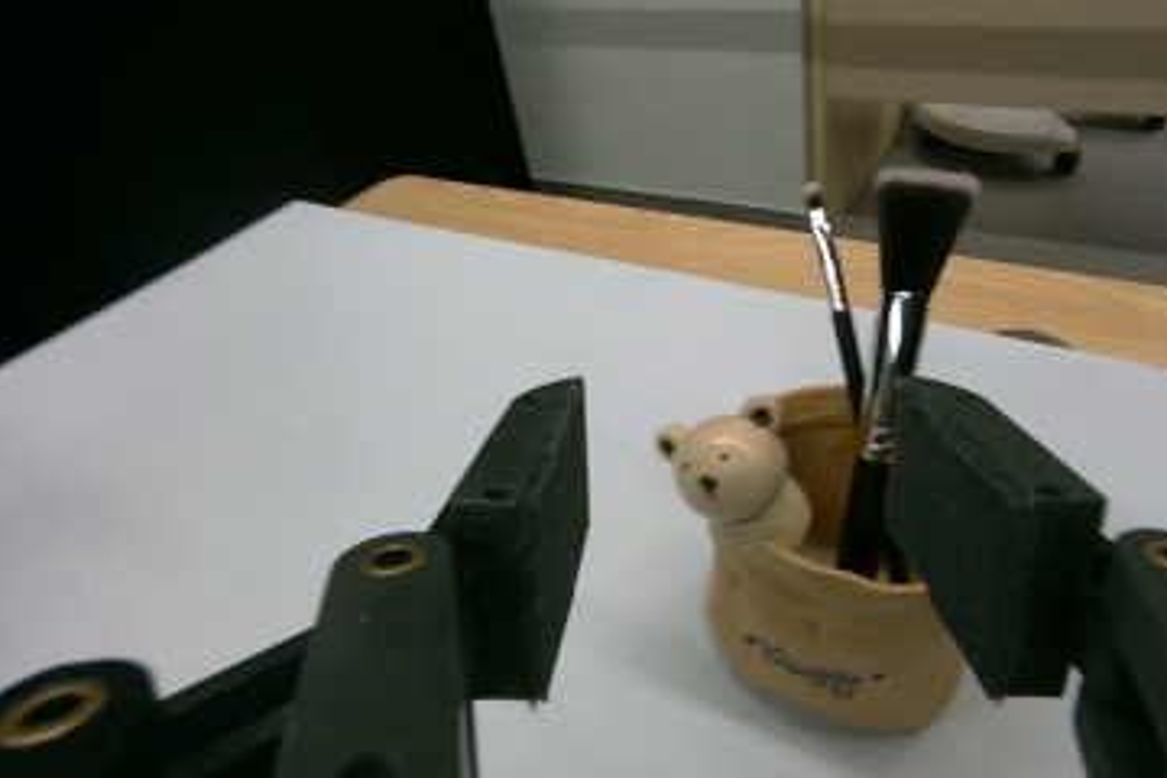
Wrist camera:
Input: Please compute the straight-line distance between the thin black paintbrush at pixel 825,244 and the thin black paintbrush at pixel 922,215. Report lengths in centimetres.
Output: Roughly 3.5 centimeters.
